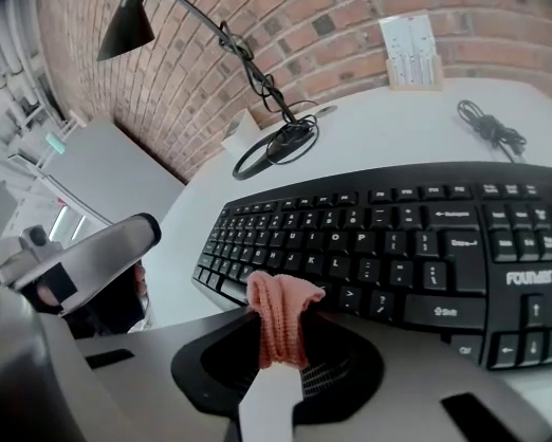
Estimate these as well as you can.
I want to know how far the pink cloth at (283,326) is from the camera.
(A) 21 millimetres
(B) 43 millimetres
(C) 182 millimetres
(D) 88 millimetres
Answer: D
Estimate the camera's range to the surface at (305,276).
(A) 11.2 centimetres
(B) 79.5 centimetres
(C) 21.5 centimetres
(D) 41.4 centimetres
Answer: A
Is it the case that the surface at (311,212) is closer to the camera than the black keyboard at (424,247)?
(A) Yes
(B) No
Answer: B
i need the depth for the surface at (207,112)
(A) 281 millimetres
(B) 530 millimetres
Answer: B
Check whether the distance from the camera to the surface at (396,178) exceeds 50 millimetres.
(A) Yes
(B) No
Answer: A
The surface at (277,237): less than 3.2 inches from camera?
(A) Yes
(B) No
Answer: B
